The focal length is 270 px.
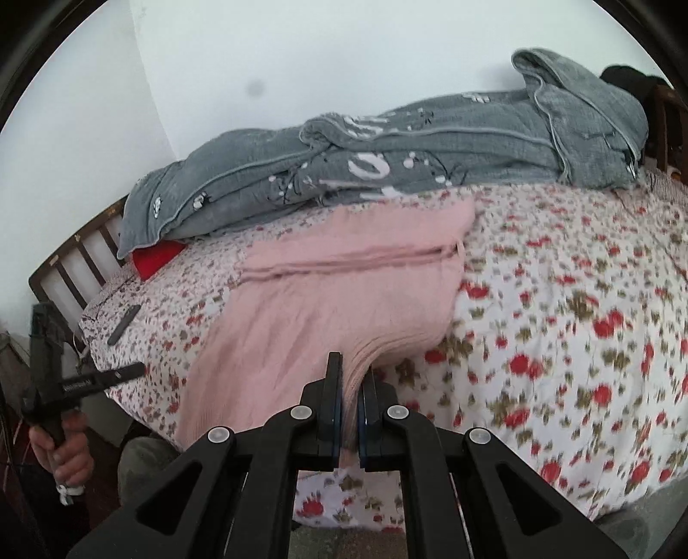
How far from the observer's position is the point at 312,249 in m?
0.407

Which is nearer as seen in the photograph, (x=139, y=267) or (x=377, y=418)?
(x=377, y=418)

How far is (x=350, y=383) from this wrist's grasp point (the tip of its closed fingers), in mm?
27

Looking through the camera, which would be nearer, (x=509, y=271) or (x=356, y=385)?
(x=356, y=385)

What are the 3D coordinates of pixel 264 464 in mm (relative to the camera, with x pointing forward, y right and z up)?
(56, -22, -44)

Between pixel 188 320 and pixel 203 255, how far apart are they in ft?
1.223

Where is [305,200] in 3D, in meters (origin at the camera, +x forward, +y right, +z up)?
(0.725, -0.125, 0.265)

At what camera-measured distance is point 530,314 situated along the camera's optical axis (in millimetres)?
198

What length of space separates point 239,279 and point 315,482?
37.7 cm

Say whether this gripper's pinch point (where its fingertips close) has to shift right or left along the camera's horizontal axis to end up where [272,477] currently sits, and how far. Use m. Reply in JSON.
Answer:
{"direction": "left", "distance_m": 0.020}

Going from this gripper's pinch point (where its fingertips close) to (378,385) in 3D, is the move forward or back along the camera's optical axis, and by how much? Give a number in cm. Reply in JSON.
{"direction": "back", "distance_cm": 3.1}

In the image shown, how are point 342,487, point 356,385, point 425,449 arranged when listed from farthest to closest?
point 342,487
point 356,385
point 425,449

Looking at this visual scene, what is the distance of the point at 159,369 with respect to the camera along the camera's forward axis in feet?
1.104

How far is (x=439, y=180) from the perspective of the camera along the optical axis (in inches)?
20.54

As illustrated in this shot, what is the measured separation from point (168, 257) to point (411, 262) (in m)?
0.927

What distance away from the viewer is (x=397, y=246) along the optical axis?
33.9cm

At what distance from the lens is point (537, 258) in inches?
9.90

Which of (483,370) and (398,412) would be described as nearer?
(398,412)

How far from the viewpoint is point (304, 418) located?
0.252 ft

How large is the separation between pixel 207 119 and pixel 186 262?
0.693 meters

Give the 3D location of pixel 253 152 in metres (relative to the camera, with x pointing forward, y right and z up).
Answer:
(0.637, -0.268, 0.395)

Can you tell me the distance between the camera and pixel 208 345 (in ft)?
1.051

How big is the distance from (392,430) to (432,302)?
0.191 metres

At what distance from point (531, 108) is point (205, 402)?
818 mm

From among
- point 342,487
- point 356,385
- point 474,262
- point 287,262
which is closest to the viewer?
point 356,385

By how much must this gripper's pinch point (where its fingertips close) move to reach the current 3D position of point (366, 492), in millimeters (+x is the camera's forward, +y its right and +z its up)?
(37, 12, -120)

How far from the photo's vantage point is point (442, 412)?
17.9 cm
